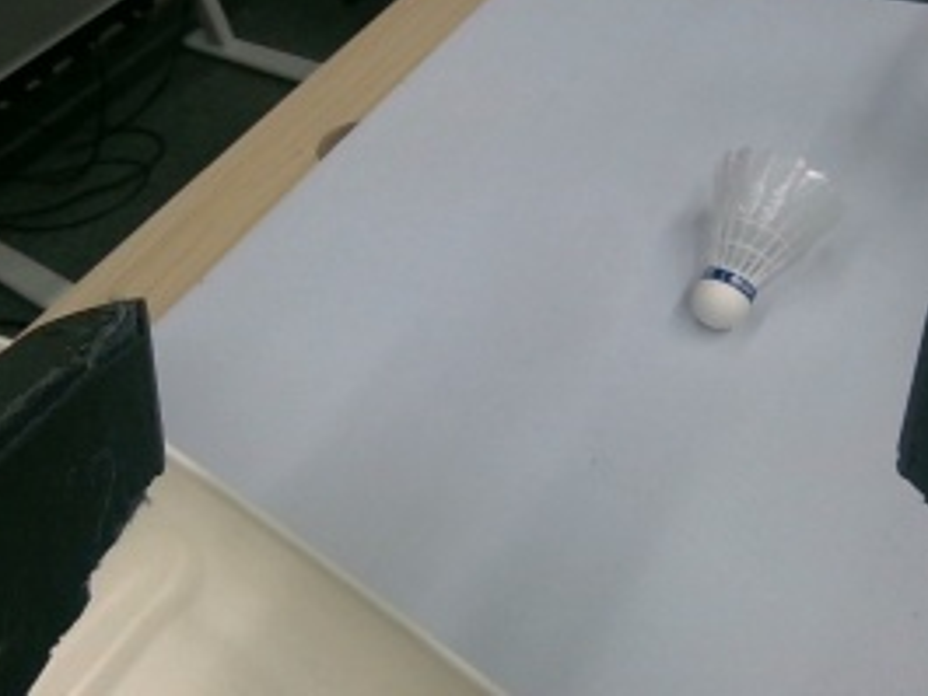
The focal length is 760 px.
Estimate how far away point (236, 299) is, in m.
0.43
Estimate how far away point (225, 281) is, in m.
0.45
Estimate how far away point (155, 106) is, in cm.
182.1
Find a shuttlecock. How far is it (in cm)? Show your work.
Location: (751, 239)
Endpoints: (747, 312), (783, 155)
Apparent size = √((783 - 747)² + (312 - 155)²) = 161 px
Real size ≈ 7.4 cm
Distance = focal length · real size / apparent size = 760 · 7.4 / 161 = 34.9 cm
